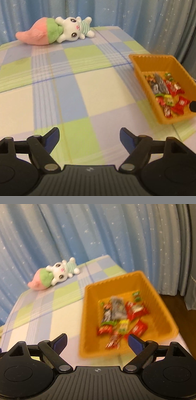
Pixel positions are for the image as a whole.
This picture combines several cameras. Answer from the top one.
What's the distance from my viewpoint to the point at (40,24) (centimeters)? 47.4 centimeters
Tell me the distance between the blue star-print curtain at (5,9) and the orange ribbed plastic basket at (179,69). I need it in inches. 36.7 inches
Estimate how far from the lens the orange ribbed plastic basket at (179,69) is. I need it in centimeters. 42.3 centimeters
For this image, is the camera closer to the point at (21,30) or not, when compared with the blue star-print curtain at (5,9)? No
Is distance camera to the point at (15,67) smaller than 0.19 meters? No
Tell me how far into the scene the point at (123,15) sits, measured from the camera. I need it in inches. 32.8 inches
